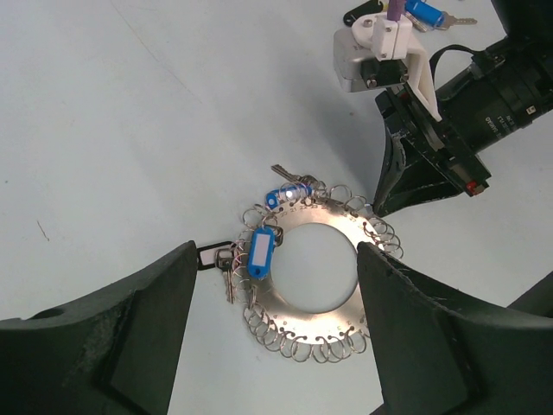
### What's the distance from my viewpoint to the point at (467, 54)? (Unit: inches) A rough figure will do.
Maybe 15 in.

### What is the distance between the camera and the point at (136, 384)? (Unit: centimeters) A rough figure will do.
The depth is 9 cm.

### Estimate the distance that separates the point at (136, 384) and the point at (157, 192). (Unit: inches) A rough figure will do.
The distance is about 11 in.

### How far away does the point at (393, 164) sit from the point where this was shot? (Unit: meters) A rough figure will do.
I'd say 0.28 m.

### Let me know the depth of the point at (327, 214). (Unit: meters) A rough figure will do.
Roughly 0.33 m.

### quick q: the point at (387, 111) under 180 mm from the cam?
no

